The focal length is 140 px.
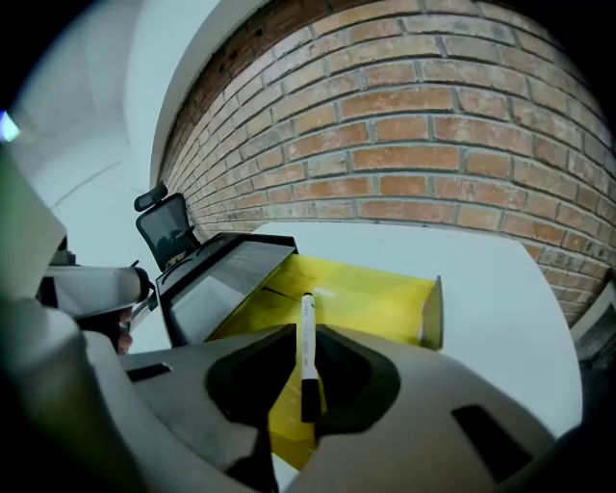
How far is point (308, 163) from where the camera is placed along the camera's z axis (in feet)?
1.145

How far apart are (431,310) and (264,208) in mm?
559

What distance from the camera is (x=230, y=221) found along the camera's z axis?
736 millimetres

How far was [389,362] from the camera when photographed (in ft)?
0.166

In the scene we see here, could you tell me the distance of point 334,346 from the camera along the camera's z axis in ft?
0.256

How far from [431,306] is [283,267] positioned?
0.225 m

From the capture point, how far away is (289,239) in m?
0.217

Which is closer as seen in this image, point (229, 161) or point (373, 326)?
point (373, 326)

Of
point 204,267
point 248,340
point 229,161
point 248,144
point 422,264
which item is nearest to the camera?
point 248,340

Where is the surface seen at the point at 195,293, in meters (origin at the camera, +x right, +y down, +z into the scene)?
(-0.172, 0.064, 0.185)

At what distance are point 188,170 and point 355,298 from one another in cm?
112.7

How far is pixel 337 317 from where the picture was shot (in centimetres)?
16.8

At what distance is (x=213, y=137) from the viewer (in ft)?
1.465

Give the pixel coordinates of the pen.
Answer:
[307,337]

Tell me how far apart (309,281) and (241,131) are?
52.1 cm

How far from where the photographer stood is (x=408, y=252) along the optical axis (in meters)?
0.240

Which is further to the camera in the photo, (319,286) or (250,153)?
(250,153)

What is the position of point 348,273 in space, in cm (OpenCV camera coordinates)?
(5.3, 3.0, 18.7)
